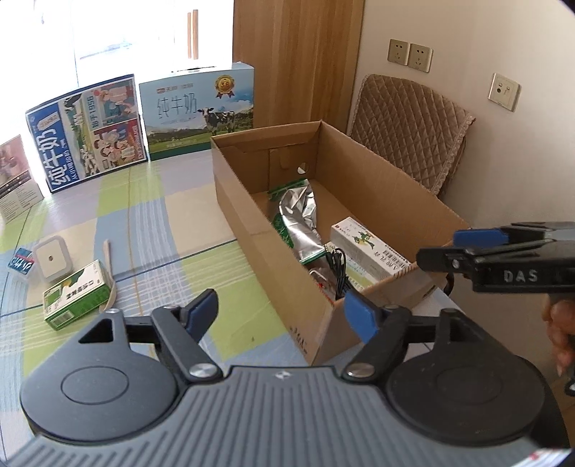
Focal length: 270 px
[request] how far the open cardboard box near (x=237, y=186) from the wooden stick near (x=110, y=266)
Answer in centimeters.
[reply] 24.1 cm
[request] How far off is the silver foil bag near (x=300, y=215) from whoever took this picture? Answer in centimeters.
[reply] 41.7 cm
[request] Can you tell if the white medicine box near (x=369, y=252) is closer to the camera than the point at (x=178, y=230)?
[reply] Yes
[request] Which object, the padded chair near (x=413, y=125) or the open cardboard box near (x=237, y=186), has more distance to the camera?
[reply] The padded chair
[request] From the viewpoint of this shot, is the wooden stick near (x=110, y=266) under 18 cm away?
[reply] No
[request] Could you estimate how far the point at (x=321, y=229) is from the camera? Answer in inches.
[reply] 17.3 in
